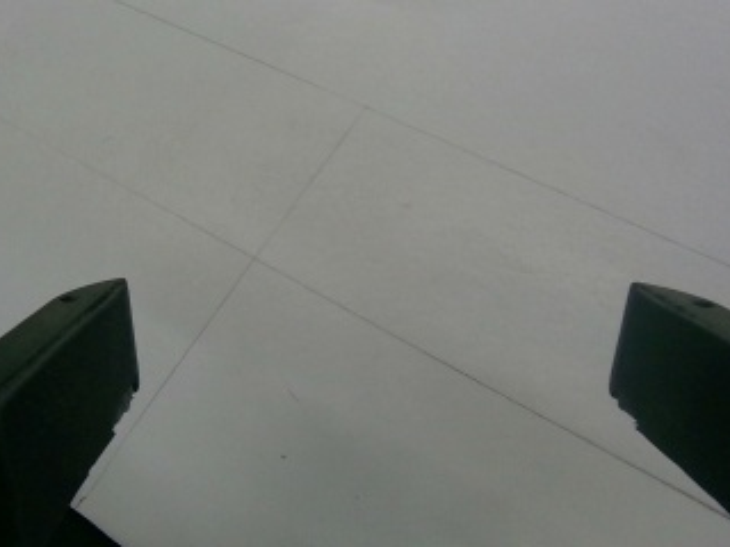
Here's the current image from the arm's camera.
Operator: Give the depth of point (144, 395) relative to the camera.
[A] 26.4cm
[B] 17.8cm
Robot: [B]
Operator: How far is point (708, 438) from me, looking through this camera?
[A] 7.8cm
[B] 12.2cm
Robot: [A]
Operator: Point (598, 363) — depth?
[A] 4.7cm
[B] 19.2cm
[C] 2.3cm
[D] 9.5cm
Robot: [B]
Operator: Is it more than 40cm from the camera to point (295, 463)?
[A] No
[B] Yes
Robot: [A]
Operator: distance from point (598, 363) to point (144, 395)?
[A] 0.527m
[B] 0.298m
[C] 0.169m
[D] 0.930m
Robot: [C]
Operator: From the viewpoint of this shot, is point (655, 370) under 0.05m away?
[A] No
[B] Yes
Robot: [A]
